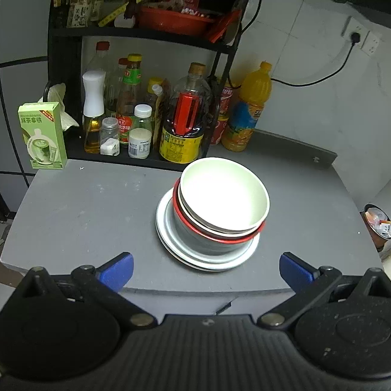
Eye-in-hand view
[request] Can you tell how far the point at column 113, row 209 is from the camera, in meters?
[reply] Approximately 0.438 m.
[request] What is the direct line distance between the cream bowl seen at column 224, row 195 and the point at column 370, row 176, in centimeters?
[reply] About 98.0 cm.
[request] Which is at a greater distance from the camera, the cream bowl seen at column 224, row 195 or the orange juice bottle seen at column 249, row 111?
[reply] The orange juice bottle, by depth.
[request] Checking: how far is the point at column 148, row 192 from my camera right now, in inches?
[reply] Roughly 19.3 in from the viewpoint.
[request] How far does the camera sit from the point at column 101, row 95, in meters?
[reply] Estimated at 0.432 m.
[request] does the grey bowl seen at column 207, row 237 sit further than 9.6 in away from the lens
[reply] Yes.
